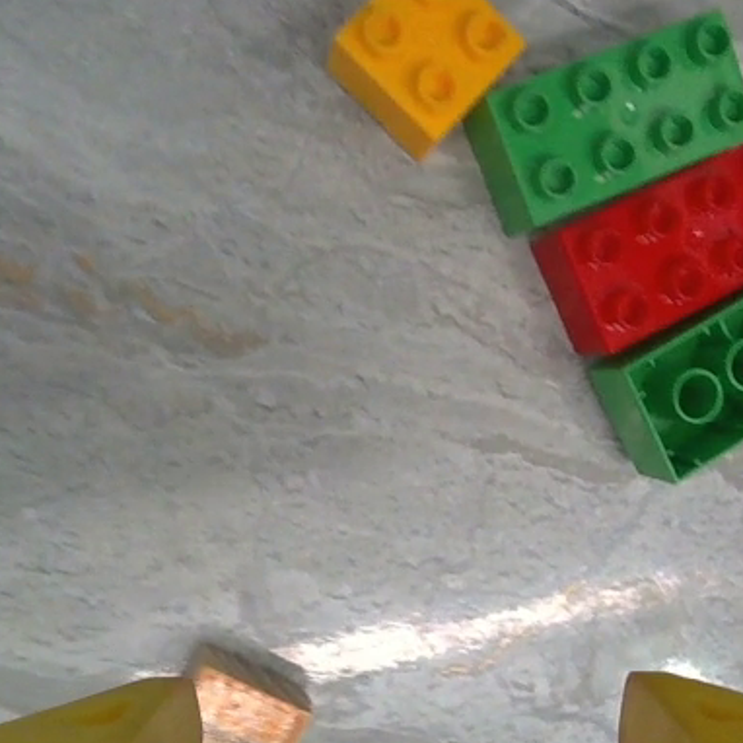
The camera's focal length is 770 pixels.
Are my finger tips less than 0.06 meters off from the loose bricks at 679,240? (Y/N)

N

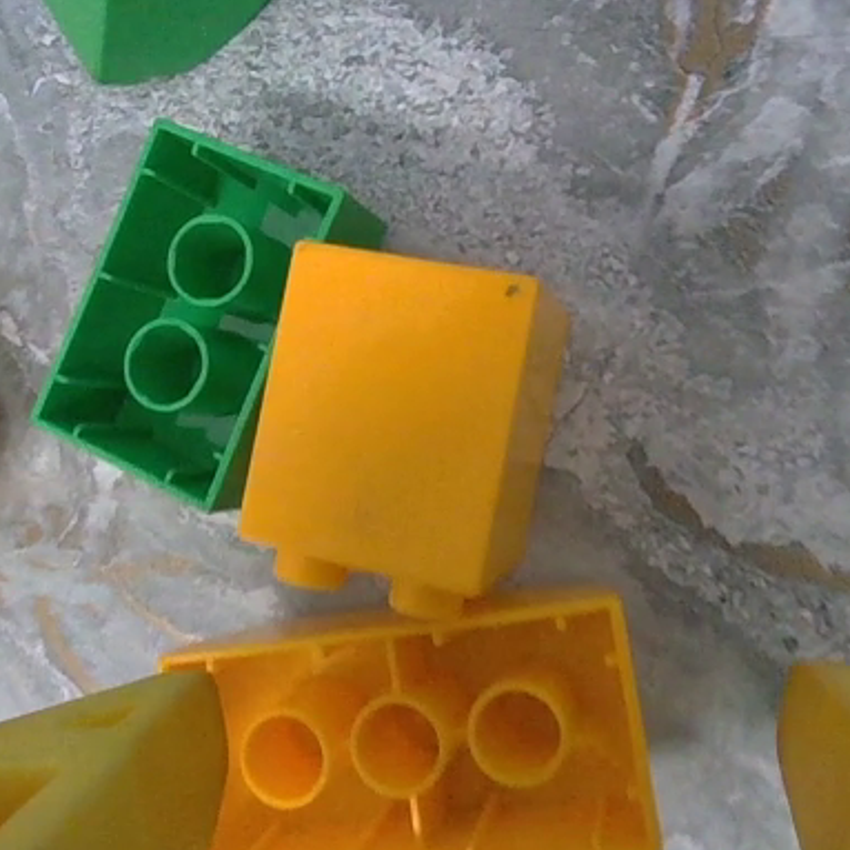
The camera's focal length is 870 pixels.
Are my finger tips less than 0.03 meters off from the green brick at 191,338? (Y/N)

N

